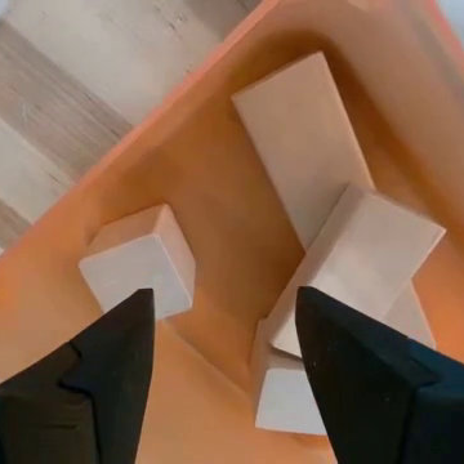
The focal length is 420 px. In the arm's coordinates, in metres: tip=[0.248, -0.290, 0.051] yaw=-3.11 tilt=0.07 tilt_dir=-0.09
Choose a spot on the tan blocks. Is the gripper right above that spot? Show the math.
Tan blocks: pixel (317, 246)
Where the gripper would land: (228, 229)
Offset right in the image ≈ 0.029 m
Offset up in the image ≈ 0.002 m
Image right, in the arm's axes = (cos(yaw), sin(yaw)) = (cos(-3.11), sin(-3.11)) = (-1.000, -0.032)
Image up, in the arm's axes = (-sin(yaw), cos(yaw)) = (0.032, -1.000)
Move = offset right × image right + offset up × image up = 0.029 × (-1.000, -0.032) + 0.002 × (0.032, -1.000) = (-0.029, -0.003) m
New position = tip + move = (0.248, -0.290) + (-0.029, -0.003) = (0.219, -0.293) m
Distance to move = √((-0.029)² + (-0.003)²) = 0.029 m
Lined up (within 0.02 m)? 0.029 ≥ 0.02, so no
